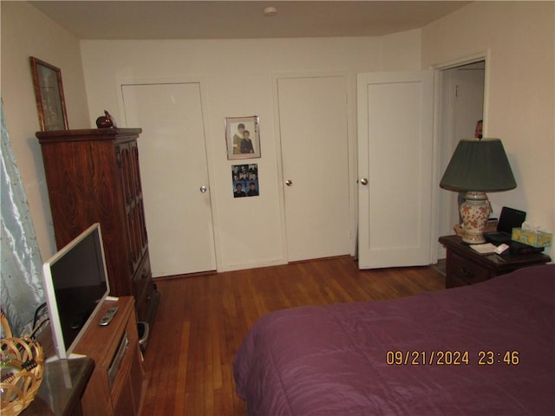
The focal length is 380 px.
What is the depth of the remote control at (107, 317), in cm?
188.7
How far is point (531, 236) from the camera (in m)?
2.279
